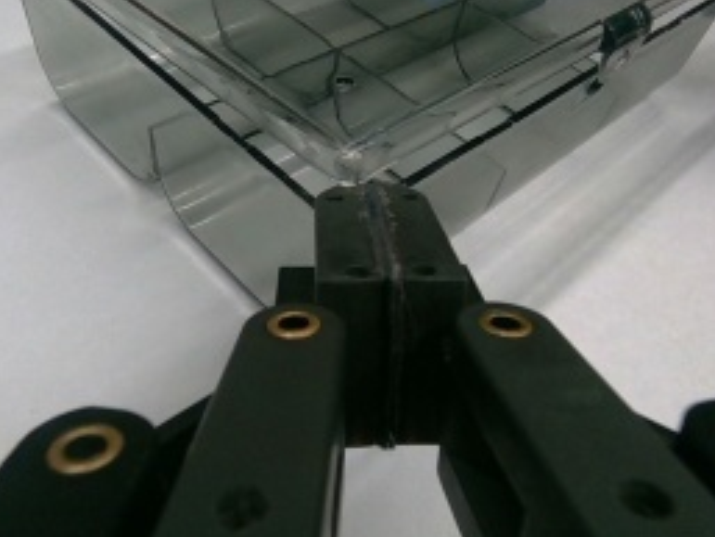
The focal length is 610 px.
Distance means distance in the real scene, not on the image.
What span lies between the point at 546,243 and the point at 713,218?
0.206 ft

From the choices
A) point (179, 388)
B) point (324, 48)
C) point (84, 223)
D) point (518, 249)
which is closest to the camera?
point (179, 388)

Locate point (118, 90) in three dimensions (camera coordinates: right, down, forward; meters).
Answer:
(-0.057, -0.043, 0.142)

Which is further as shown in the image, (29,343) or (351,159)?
(29,343)

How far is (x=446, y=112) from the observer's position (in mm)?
118

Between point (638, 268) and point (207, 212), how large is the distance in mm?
121

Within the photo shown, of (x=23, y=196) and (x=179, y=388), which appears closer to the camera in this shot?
(x=179, y=388)

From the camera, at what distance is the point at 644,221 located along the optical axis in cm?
18.8

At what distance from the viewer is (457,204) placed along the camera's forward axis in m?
0.15

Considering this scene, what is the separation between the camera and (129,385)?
0.417 feet

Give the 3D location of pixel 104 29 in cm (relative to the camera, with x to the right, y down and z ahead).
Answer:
(-5.6, -5.2, 13.0)

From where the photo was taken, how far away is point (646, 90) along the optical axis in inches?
8.20

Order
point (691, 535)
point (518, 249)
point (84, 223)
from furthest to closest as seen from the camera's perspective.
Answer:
point (518, 249)
point (84, 223)
point (691, 535)

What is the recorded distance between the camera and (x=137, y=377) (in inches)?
5.06

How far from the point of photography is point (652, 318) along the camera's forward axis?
16.4 cm

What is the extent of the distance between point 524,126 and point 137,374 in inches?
4.01

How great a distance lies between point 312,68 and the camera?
0.549 feet

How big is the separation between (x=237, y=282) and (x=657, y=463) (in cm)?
11.2

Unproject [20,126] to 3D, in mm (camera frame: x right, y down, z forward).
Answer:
(-97, -41, 170)

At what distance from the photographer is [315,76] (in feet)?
0.56

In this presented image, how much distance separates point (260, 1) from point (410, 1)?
79 mm

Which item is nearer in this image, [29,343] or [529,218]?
[29,343]
